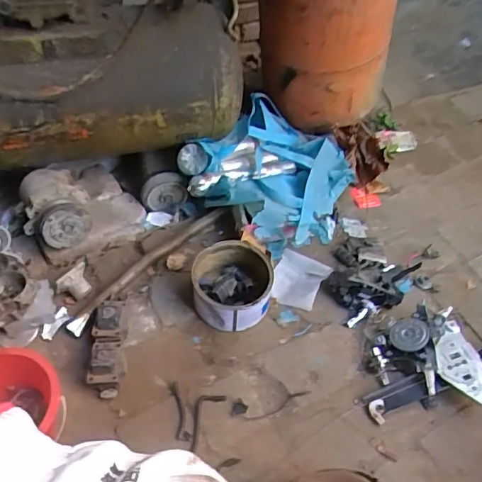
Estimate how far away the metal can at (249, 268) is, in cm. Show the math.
Endpoints: (232, 240), (232, 332)
True span: about 18.2 cm
Apparent span = 332 - 240 = 92 px
Focal length: about 490 px
Depth = focal length * true span / apparent span = 490 * 18.2 / 92 = 96.9 cm
